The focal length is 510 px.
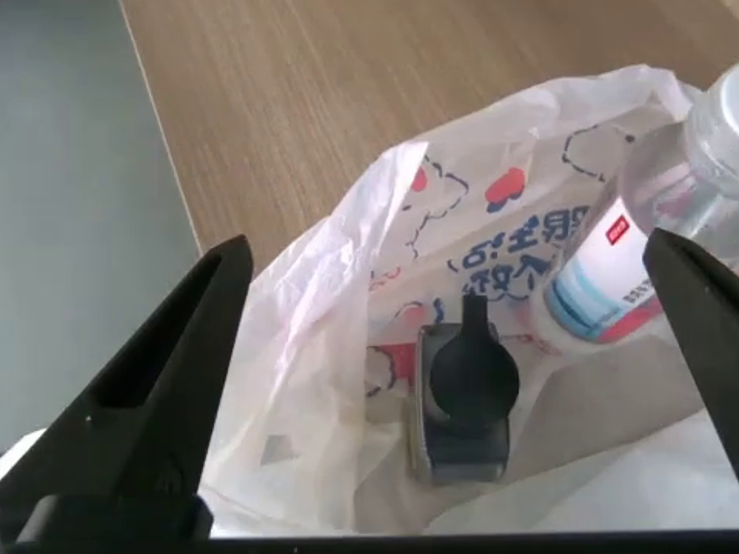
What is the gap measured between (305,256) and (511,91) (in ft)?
0.71

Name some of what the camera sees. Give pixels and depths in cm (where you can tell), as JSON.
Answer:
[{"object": "bag", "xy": [300, 308], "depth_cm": 21.1}, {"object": "dark bottle", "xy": [464, 402]}, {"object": "clear bottle", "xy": [635, 265]}]

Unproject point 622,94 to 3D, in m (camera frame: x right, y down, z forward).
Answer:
(0.119, -0.086, 0.226)

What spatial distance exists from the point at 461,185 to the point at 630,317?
0.341 feet

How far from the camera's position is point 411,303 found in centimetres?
27.4

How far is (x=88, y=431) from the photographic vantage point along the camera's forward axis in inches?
2.91

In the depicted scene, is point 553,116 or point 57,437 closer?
point 57,437

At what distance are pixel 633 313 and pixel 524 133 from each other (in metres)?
0.10

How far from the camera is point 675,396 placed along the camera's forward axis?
28.1 cm

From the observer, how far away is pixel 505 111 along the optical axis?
0.23m

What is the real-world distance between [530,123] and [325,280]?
0.12m

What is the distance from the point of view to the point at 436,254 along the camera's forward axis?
0.27 meters

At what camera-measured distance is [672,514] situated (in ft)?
0.78

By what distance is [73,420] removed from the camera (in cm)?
7.6

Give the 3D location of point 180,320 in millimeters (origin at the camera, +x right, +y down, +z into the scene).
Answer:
(-36, 8, 98)

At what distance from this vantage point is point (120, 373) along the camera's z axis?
85mm

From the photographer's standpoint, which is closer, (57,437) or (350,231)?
(57,437)
